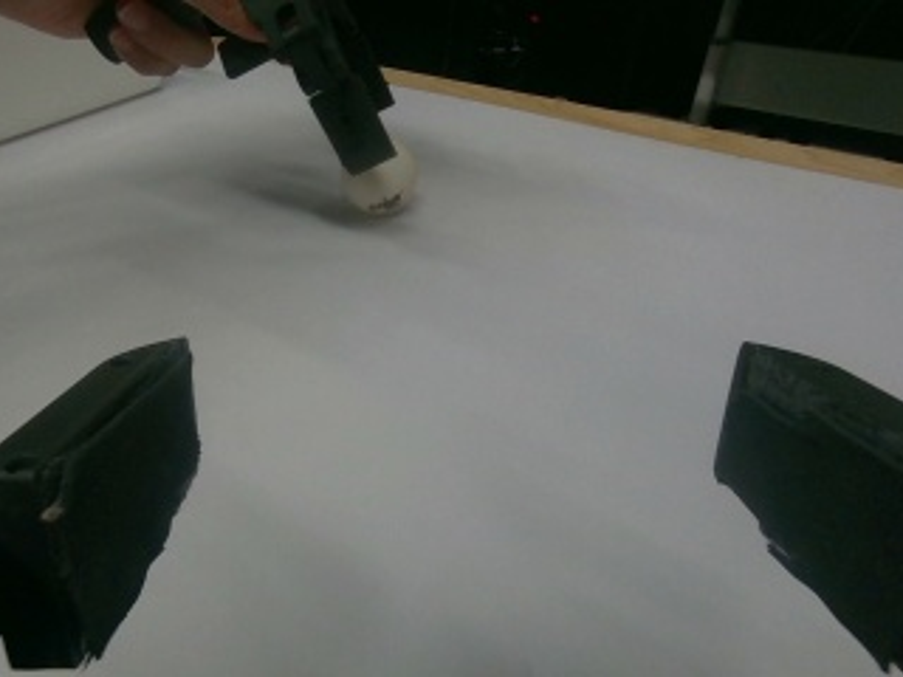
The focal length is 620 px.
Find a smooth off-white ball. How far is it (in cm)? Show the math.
Pixel: (379, 190)
Edge pixels: (353, 205), (413, 163)
Size in the image = √((413 - 353)² + (205 - 163)²) = 73 px
True size ≈ 3.7 cm
Depth = focal length × true size / size in the image = 620 × 3.7 / 73 = 31.4 cm
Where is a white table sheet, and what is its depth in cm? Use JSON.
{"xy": [458, 517], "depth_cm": 18.5}
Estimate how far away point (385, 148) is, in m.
0.271
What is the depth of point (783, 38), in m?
1.456
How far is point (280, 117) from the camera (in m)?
0.450
